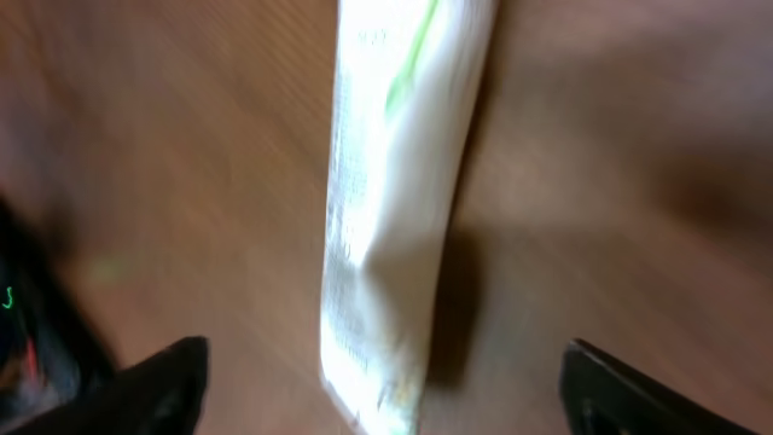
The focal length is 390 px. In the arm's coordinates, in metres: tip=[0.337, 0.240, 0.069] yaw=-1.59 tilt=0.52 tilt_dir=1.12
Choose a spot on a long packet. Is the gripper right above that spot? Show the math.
Long packet: pixel (404, 212)
Where the gripper would land: (471, 264)
Gap right in the image: about -0.021 m
Gap up in the image: about 0.024 m
Image right, in the arm's axes = (cos(yaw), sin(yaw)) = (cos(-1.59), sin(-1.59)) = (-0.019, -1.000)
Image up, in the arm's axes = (-sin(yaw), cos(yaw)) = (1.000, -0.019)
Move = gap right * image right + gap up * image up = -0.021 * (-0.019, -1.000) + 0.024 * (1.000, -0.019) = (0.024, 0.021) m
New position = tip + move = (0.337, 0.240) + (0.024, 0.021) = (0.361, 0.261) m
Length of the move = sqrt(0.024^2 + 0.021^2) = 0.032 m
Lined up (within 0.02 m)? 0.032 >= 0.02, so no
